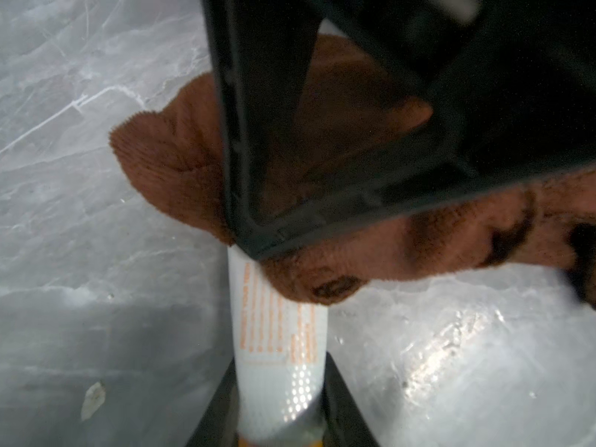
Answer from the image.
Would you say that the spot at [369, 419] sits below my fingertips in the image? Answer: yes
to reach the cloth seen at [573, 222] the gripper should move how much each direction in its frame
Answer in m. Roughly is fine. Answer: 0.11 m right, then 0.05 m up, then 0.02 m forward
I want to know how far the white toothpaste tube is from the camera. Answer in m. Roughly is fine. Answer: 0.08 m
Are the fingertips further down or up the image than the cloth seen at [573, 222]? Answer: down
